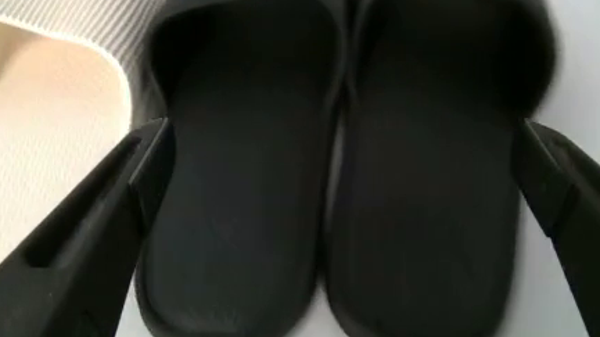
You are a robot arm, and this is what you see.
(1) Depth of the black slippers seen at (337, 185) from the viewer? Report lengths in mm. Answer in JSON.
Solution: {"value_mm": 212}
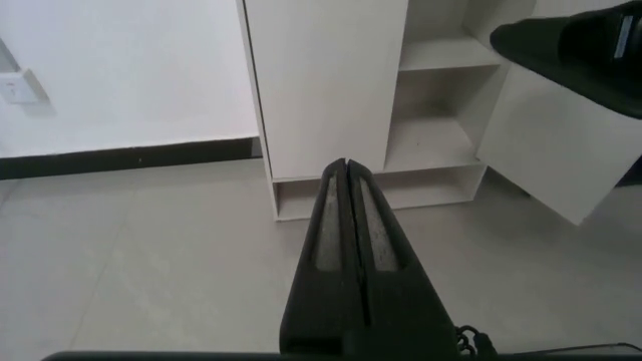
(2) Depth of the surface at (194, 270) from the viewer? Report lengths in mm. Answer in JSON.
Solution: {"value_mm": 757}
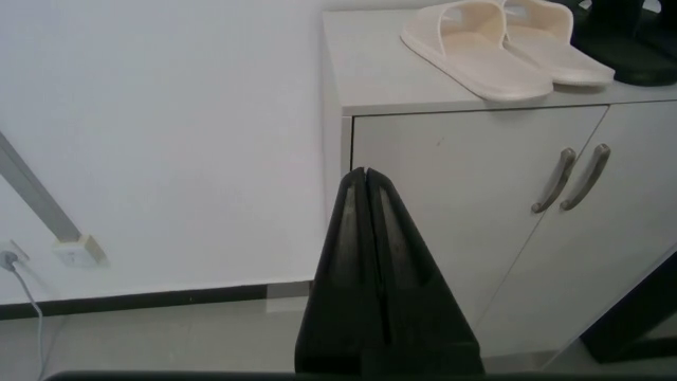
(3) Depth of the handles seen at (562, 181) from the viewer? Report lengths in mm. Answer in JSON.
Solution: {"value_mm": 394}
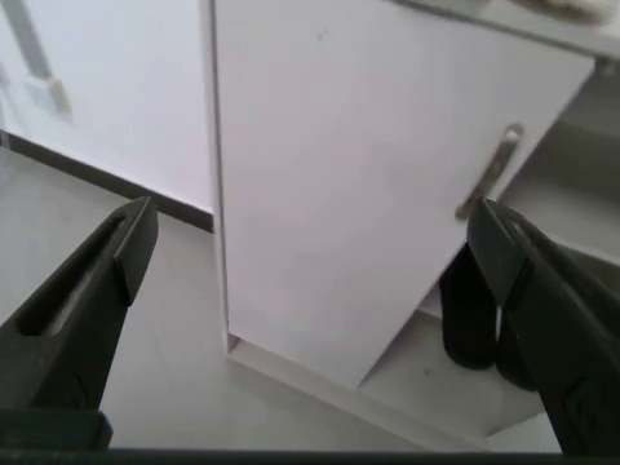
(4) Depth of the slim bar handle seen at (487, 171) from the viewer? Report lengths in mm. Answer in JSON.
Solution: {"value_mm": 339}
